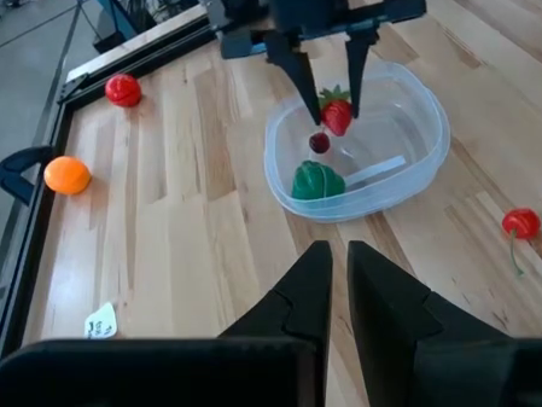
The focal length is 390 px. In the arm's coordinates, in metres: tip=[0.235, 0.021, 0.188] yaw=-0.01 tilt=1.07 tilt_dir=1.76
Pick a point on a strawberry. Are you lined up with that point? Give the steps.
Strawberry: pixel (334, 104)
Where the gripper would land if lowered straight down: (431, 406)
Offset right in the picture: about -0.035 m
Offset up in the picture: about 0.245 m
Picture right, in the arm's axes = (cos(yaw), sin(yaw)) = (cos(-0.01), sin(-0.01)) = (1.000, -0.010)
Picture up, in the arm's axes = (-sin(yaw), cos(yaw)) = (0.010, 1.000)
Move = offset right * picture right + offset up * picture up = -0.035 * (1.000, -0.010) + 0.245 * (0.010, 1.000) = (-0.033, 0.245) m
Target = tip + move = (0.235, 0.021) + (-0.033, 0.245) = (0.202, 0.266) m
Distance to move = sqrt((-0.033)^2 + 0.245^2) = 0.247 m
Lined up (within 0.02 m)? 0.247 >= 0.02, so no
